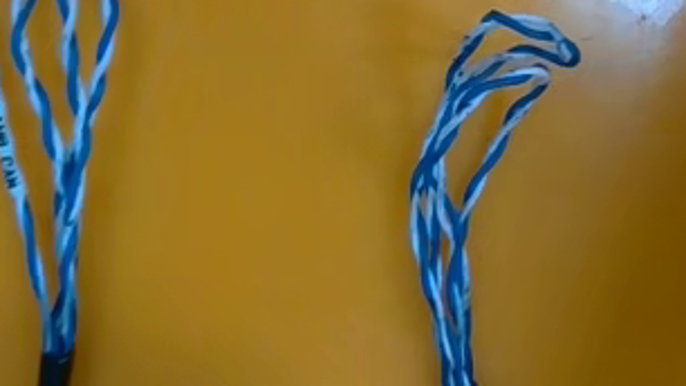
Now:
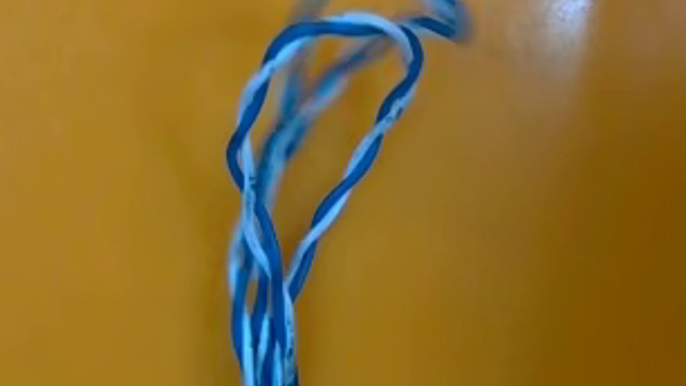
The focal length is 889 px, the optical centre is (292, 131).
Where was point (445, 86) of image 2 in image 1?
[573, 101]
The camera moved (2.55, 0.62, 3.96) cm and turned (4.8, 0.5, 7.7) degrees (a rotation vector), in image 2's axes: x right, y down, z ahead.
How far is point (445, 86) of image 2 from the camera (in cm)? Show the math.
Same point in image 1: (573, 101)
Lens distortion: small
Without the rotation = (573, 101) rotated by (-4.8, -0.5, -7.7) degrees = (563, 139)
Shift in x = 563 - 445 = 118 px
Pixels from centre = 563 - 292 = 271 px
Depth = (focal length · move right - pixels from centre · move ahead) / shift = (889 · 2.55 - 271 · 3.96) / 118 = (2266.95 - 1073.16) / 118 = 1193.79 / 118 = 10.1 cm
